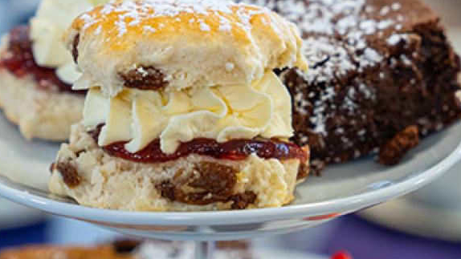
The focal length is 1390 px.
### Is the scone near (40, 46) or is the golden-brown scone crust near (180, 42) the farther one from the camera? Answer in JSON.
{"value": "scone"}

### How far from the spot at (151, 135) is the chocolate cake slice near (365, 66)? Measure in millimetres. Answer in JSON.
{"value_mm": 86}

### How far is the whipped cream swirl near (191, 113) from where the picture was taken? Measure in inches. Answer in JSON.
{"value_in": 15.1}

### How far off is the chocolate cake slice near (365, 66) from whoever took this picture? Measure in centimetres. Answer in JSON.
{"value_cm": 43.6}

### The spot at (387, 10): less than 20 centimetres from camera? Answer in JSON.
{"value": false}

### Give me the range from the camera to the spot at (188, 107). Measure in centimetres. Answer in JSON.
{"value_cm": 38.6}

